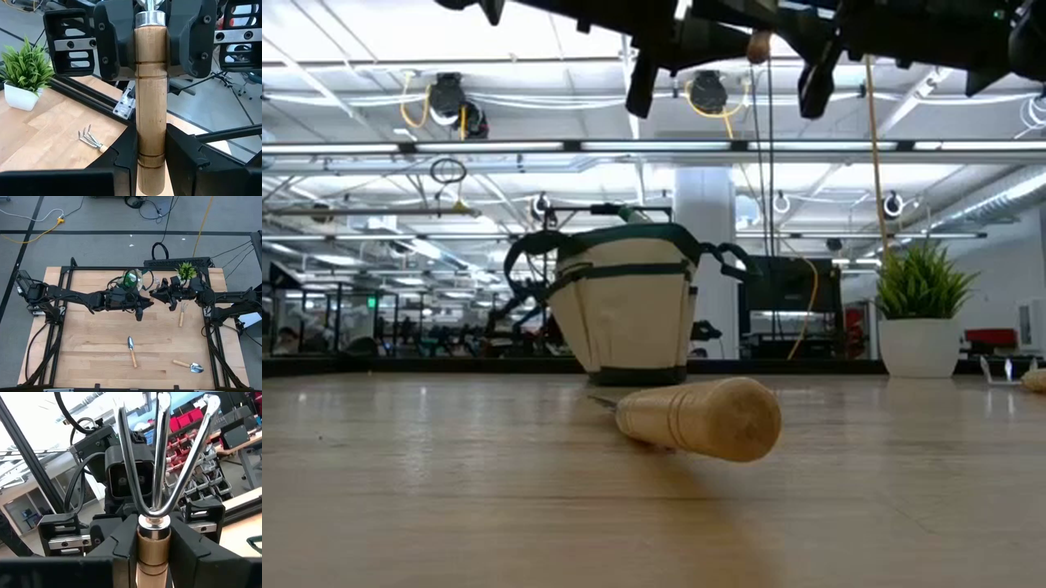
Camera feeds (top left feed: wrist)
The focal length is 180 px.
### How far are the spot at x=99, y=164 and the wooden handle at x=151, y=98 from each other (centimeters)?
4.2

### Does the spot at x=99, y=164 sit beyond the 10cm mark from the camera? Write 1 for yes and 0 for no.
0

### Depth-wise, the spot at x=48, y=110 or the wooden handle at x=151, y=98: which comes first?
wooden handle at x=151, y=98

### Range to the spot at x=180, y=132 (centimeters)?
9.1

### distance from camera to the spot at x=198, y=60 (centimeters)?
12.8

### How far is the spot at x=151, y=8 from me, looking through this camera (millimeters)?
85

